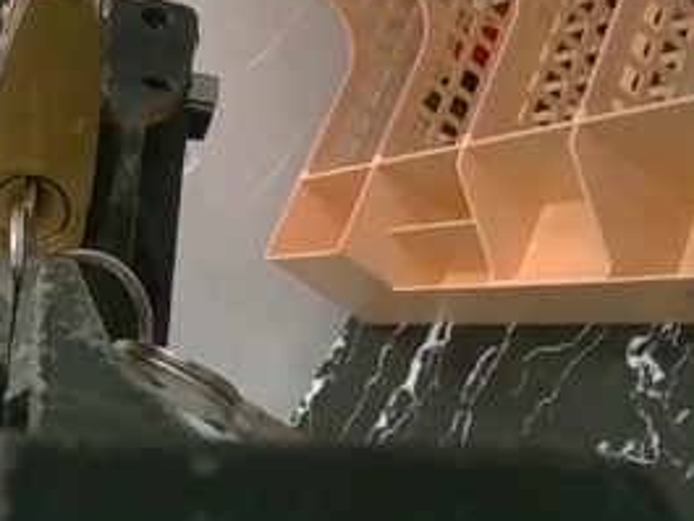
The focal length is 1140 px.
how far away is the surface at <9, 195> from the camera in this shot
Use a full sentence.
The surface at <9, 195> lies at roughly 15.8 cm from the camera.
For this image, determine the depth of the surface at <299, 48>. Use a full sentence.
The camera depth at the surface at <299, 48> is 83.0 cm.
Which is at a greater distance from the camera, the surface at <530, 192> or the surface at <357, 140>? Use a full sentence.
Between the surface at <530, 192> and the surface at <357, 140>, the one lying at greater depth is the surface at <357, 140>.
What's the camera depth reading for the surface at <412, 192>? Use a full sentence.
The surface at <412, 192> has a depth from the camera of 70.4 cm.
What distance is there between the surface at <587, 404> and the surface at <9, 195>? Use a full sentence.
The surface at <587, 404> and the surface at <9, 195> sit about 49.5 cm from each other.
How much extra distance from the camera does the surface at <587, 404> have compared with the surface at <53, 344>? Use a full sentence.
The distance from the camera to the surface at <587, 404> exceeds that to the surface at <53, 344> by 51.3 cm.
Checking: how far is the surface at <299, 48> from the surface at <357, 140>? Use a full sentence.
The Euclidean distance from the surface at <299, 48> to the surface at <357, 140> measures 8.8 cm.
